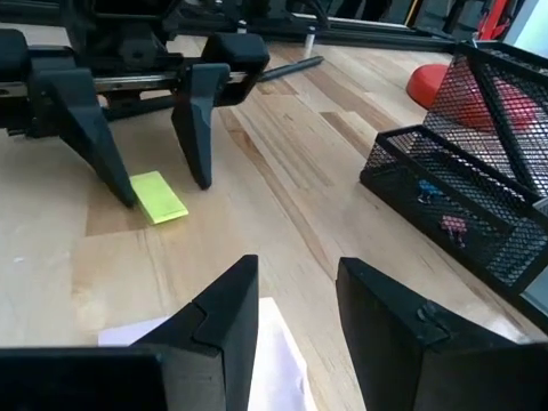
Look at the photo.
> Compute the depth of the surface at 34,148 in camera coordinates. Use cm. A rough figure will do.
24 centimetres
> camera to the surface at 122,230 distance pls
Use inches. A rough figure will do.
8 inches
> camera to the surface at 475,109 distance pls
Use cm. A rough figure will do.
24 centimetres
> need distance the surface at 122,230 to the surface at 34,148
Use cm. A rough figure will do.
10 centimetres
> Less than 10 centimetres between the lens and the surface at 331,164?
No
